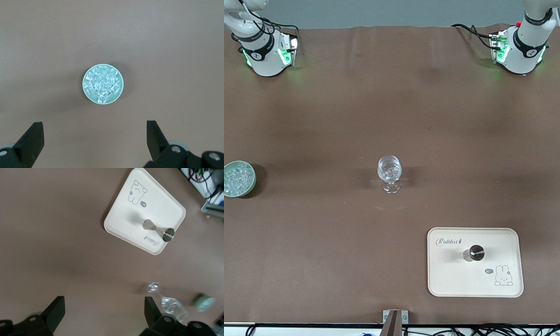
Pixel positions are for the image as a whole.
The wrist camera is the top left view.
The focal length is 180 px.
The breadth of the small green bowl at (102, 84) is about 14 cm.
